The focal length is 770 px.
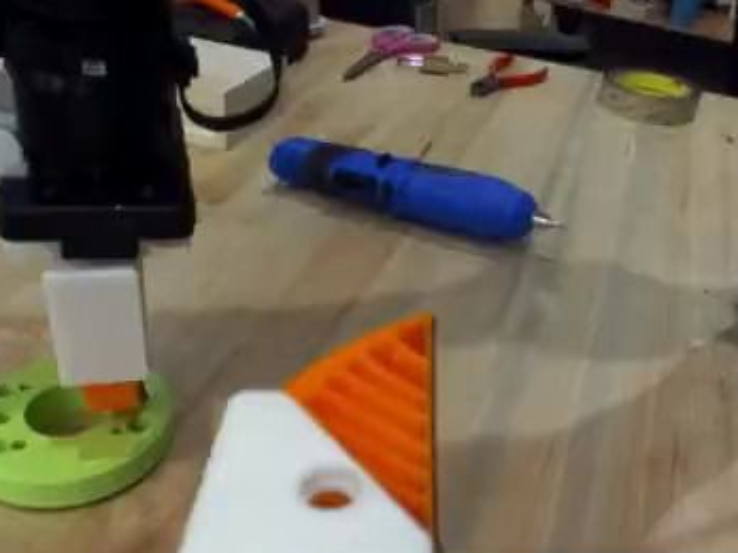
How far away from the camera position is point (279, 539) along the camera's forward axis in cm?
12.3

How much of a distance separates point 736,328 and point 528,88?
0.444m

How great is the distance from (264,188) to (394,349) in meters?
0.452

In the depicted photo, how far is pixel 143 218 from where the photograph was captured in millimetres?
281

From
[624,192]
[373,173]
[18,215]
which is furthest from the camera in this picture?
[624,192]

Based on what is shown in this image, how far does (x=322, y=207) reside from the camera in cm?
59.0

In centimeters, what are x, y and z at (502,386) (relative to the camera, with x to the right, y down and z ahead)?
(7.5, 6.1, 42.7)

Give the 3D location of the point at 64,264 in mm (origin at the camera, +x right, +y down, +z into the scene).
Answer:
(-112, -4, 297)

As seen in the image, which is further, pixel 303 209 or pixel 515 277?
pixel 303 209

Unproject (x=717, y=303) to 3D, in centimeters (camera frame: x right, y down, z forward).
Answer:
(23.8, 1.8, 51.2)

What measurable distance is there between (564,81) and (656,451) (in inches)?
23.30

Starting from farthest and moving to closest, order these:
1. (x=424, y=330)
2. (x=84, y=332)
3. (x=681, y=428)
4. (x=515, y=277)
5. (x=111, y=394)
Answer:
(x=515, y=277) > (x=681, y=428) > (x=111, y=394) > (x=84, y=332) > (x=424, y=330)

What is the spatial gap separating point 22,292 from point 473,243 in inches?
11.57

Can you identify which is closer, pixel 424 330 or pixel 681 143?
pixel 424 330

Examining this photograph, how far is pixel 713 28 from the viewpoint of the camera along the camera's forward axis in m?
1.764

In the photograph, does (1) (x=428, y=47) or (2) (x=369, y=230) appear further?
(1) (x=428, y=47)

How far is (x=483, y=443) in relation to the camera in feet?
1.273

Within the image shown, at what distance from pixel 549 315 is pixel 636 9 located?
157.7 centimetres

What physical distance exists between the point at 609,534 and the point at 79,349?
0.241 m

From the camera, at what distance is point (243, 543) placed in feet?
0.402

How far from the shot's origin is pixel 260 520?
12.7 centimetres

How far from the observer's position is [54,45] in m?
0.265

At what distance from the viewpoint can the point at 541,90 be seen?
33.73 inches
